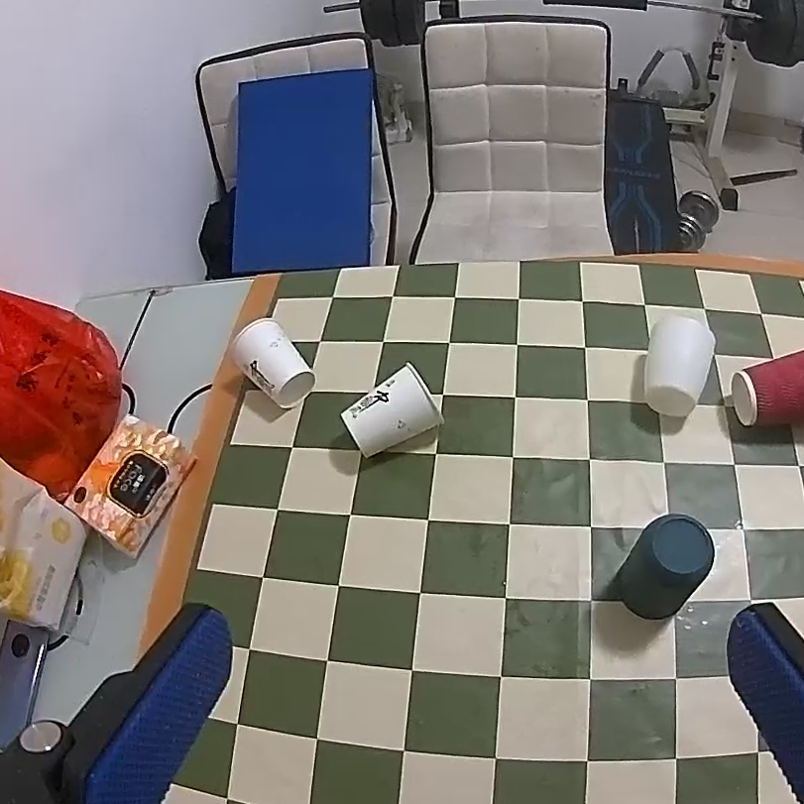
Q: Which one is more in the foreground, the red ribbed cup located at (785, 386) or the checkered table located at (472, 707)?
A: The checkered table
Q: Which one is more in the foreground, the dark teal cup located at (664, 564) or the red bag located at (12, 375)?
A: The dark teal cup
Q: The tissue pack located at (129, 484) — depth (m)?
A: ~0.565 meters
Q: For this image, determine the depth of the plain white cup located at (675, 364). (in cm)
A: ~60.3 centimeters
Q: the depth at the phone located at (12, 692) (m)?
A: ~0.479 meters
